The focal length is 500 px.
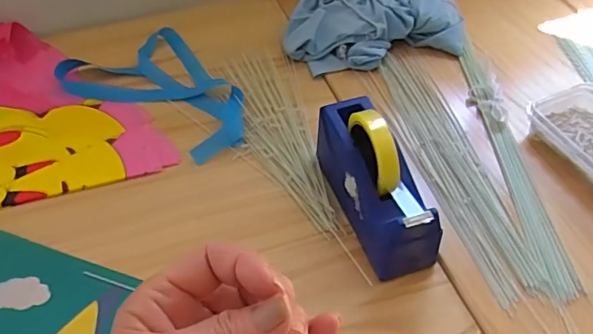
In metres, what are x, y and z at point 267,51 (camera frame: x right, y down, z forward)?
(-0.047, -0.189, 0.821)

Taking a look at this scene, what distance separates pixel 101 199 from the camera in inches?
25.04

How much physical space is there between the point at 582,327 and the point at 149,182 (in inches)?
20.62

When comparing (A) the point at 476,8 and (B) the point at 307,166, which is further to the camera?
(A) the point at 476,8

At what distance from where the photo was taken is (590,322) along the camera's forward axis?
511 millimetres

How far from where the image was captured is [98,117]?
0.731m

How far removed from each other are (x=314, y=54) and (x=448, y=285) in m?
0.418

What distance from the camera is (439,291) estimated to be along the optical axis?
0.549 m

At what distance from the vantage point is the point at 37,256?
588mm

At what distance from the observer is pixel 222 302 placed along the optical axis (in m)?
0.259

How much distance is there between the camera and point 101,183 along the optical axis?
655 millimetres

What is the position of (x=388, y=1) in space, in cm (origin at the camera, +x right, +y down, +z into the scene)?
(14.6, -26.4, 79.6)

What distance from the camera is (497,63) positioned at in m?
0.807

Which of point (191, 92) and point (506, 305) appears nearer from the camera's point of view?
point (506, 305)

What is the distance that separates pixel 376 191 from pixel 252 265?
0.337m

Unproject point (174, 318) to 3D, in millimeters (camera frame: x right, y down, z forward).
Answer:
(-57, 71, 236)

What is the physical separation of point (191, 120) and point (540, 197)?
1.565 feet

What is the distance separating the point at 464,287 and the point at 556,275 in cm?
10.0

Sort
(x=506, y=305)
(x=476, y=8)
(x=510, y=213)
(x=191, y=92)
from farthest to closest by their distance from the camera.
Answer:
(x=476, y=8) → (x=191, y=92) → (x=510, y=213) → (x=506, y=305)

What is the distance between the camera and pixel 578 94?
0.692 meters

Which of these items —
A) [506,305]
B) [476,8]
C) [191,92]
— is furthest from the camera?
[476,8]

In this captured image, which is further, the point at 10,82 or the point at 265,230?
the point at 10,82

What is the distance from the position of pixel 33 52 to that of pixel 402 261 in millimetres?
684
